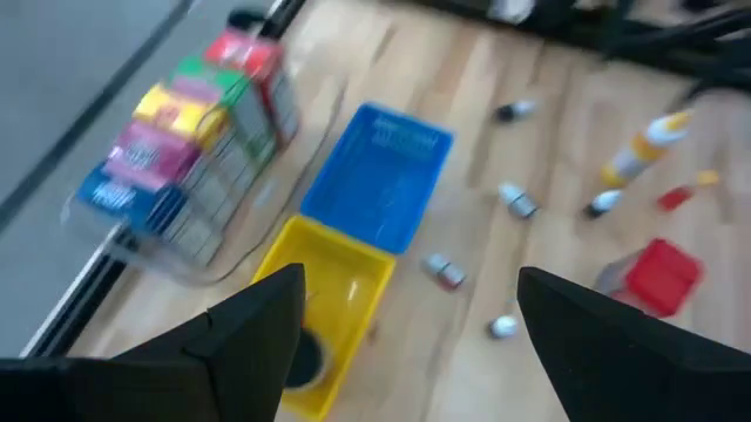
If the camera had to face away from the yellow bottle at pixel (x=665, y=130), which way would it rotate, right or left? Left.
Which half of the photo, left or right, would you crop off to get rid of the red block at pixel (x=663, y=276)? Right.
